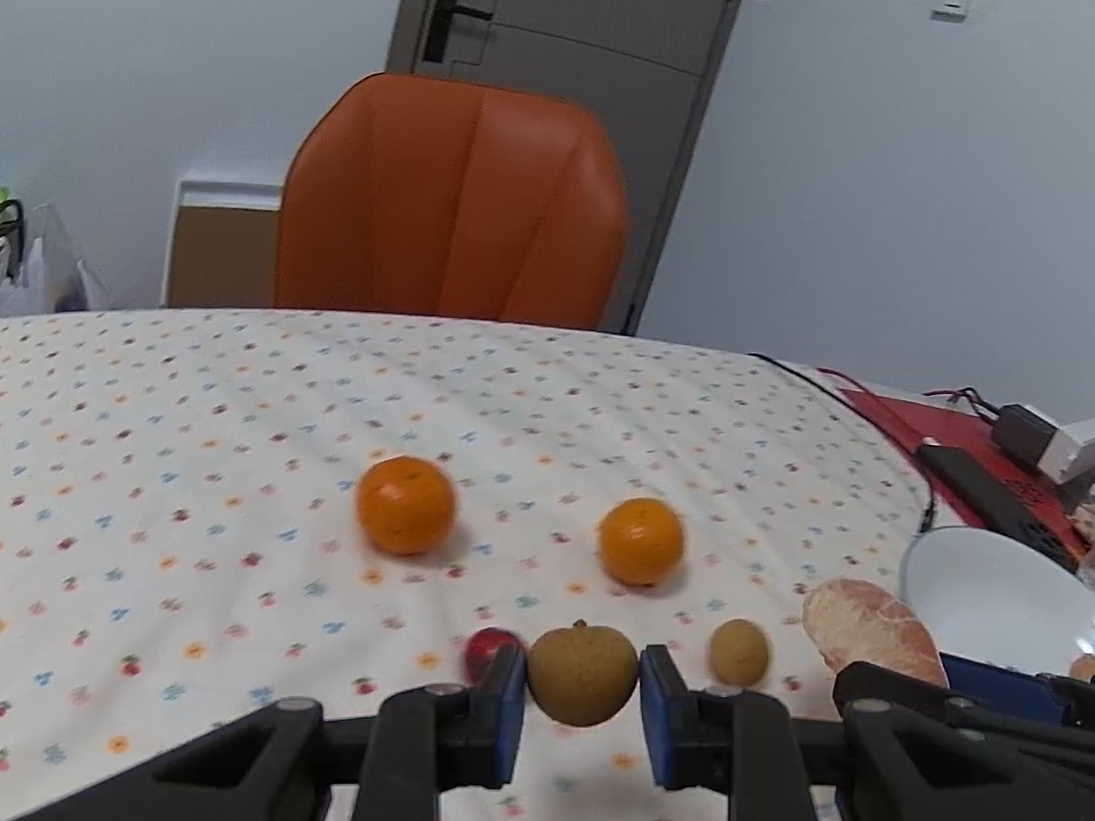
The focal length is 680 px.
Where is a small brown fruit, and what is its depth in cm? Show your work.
Position in the image: (582, 674)
Endpoints: (582, 622), (582, 727)
Span in pixels = 727 − 622 = 105 px
Real span ≈ 2.4 cm
Distance from the camera = focal length × real span ÷ span in pixels = 680 × 2.4 ÷ 105 = 15.5 cm
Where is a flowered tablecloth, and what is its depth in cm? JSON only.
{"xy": [139, 439], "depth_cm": 29.6}
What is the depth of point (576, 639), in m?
0.151
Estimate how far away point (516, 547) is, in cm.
30.9
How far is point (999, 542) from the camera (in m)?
0.358
